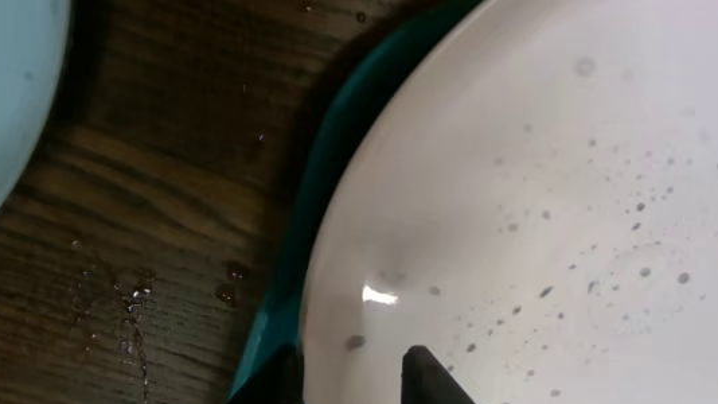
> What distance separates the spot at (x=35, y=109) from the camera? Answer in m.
It's 0.099 metres away.
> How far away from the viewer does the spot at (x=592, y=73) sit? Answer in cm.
Around 10.1 centimetres.
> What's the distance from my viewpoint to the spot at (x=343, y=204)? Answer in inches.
It's roughly 4.0 inches from the lens.
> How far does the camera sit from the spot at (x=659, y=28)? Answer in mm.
The depth is 99 millimetres.
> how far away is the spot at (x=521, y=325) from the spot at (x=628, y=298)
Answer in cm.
3.2 centimetres or so.
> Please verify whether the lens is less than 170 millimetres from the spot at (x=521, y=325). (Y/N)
Y
